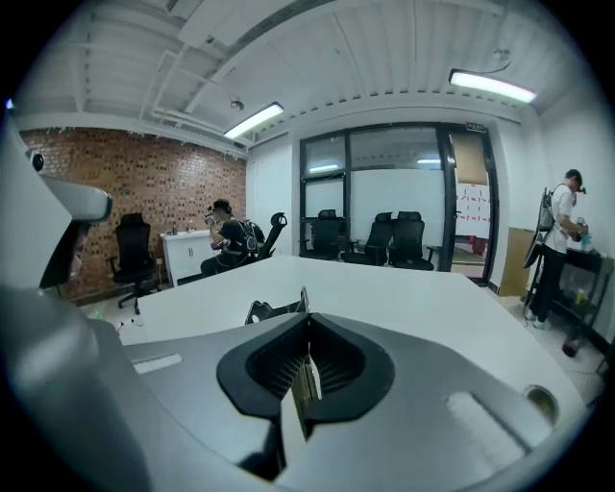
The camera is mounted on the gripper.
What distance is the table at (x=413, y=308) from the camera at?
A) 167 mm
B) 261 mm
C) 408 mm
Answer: B)
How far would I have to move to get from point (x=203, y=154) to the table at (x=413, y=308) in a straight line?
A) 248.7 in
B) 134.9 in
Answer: B)
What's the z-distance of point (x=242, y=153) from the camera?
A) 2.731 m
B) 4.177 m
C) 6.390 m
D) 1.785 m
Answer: A)
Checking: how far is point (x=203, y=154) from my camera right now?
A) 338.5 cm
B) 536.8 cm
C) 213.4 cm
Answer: C)
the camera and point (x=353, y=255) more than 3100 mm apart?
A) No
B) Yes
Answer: A)
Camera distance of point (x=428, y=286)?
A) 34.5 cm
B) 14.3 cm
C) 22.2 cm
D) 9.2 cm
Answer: A)
